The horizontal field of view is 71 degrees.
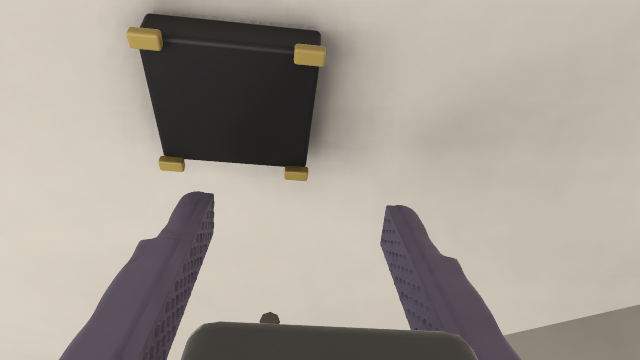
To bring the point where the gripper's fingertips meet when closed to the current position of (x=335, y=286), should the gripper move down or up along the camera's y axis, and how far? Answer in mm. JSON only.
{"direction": "down", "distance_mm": 59}

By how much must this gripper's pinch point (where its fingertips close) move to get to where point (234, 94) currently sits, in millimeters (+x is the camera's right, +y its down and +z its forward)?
(-23, -45, -8)

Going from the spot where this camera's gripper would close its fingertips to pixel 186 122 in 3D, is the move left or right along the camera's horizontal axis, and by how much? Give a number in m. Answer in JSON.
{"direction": "left", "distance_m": 0.043}

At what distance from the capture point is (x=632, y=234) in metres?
0.26

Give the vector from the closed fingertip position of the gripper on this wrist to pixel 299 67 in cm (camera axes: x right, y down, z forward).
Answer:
(0.1, -5.3, -1.7)

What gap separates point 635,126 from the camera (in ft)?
0.63

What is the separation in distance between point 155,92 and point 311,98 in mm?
56

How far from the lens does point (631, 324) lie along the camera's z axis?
1.23m

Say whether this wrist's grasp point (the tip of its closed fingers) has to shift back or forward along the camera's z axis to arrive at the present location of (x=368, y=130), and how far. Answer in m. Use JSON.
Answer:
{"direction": "forward", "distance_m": 0.026}

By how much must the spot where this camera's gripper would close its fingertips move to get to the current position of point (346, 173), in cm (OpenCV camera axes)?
(2.0, -1.8, 4.8)

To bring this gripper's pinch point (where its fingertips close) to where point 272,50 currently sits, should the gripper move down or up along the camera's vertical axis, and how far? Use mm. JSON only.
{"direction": "up", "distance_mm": 57}

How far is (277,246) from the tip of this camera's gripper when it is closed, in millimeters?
106

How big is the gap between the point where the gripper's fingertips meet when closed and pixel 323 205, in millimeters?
69

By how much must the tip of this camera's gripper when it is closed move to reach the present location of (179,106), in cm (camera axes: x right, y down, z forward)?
(-4.4, -4.2, -0.3)

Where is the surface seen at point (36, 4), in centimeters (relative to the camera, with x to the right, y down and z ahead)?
(-9.4, -5.8, 14.9)

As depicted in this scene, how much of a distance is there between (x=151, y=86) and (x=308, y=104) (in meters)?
0.06

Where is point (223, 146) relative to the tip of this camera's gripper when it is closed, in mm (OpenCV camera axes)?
(-31, -28, 13)

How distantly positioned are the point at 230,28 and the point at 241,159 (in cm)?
5.7

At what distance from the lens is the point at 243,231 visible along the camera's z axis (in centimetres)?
25.6

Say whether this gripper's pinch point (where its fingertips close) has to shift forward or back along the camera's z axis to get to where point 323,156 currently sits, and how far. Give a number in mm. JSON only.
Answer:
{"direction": "forward", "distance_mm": 39}
